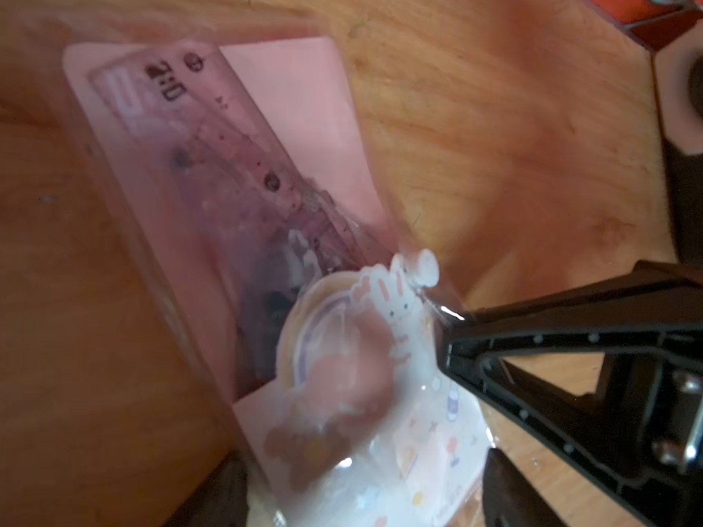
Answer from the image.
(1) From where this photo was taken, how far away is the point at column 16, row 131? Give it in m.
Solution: 0.082m, roughly.
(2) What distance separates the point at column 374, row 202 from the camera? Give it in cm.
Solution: It's 12.9cm away.
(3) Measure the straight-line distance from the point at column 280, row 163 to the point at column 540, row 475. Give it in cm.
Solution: About 17.5cm.
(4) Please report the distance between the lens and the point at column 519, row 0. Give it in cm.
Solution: Approximately 20.1cm.
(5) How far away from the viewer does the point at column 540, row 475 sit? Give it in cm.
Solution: About 16.2cm from the camera.
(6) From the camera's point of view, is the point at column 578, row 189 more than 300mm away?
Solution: No.
